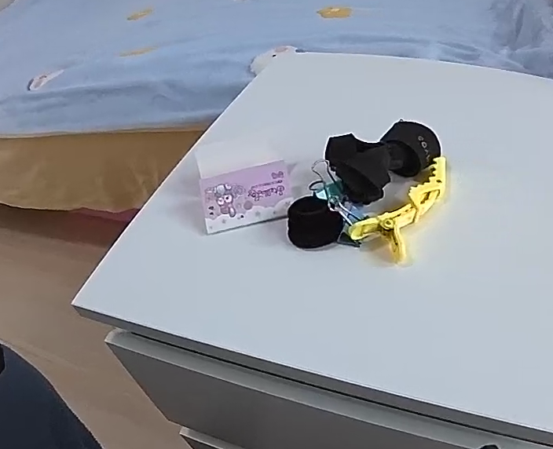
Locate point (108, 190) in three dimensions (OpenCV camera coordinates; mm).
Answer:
(-324, -75, 906)

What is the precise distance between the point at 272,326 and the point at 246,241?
2.97 inches

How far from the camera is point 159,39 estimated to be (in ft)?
2.94

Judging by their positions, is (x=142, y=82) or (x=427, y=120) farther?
(x=142, y=82)

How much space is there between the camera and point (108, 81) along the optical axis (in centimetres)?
76.9

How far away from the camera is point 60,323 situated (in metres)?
0.97

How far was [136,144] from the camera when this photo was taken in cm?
77.8

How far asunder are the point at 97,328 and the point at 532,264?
879mm

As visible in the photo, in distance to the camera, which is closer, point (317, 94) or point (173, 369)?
point (173, 369)

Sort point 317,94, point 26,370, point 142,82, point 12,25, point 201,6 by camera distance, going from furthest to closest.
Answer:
point 12,25, point 201,6, point 142,82, point 317,94, point 26,370

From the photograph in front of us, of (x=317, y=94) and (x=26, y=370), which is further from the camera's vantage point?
(x=317, y=94)

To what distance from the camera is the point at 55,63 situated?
938 mm

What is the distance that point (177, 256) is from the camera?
0.33 m

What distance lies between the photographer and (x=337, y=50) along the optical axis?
0.65 metres

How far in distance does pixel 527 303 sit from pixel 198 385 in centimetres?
22.8

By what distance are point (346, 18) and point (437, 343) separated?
2.444 ft

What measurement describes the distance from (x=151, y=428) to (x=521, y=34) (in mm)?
889

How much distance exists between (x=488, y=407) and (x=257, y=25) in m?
0.81

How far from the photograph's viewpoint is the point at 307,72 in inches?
19.85

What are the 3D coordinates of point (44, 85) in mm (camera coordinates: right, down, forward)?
(-448, -293, 854)

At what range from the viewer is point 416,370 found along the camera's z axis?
0.762ft

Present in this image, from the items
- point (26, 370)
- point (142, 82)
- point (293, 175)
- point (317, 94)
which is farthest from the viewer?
point (142, 82)

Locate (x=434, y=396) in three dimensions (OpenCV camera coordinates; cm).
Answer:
(7.9, 8.3, 21.9)
